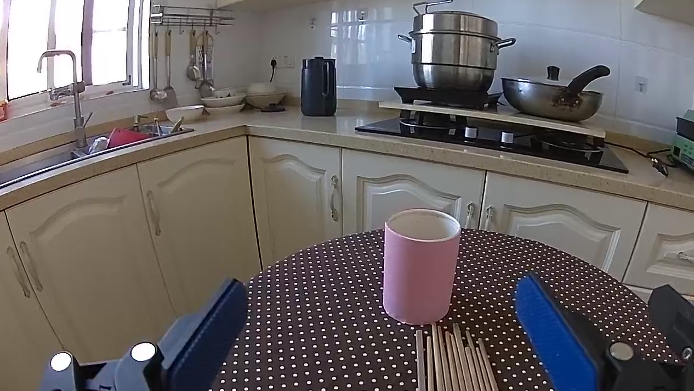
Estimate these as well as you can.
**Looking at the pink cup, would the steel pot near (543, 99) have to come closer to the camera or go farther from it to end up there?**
closer

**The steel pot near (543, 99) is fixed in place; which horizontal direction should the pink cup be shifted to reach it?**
right

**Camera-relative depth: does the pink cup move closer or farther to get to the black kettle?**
farther

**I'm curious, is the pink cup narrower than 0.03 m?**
No.

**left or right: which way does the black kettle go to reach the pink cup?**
right

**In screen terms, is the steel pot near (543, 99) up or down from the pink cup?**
up

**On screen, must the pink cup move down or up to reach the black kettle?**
up

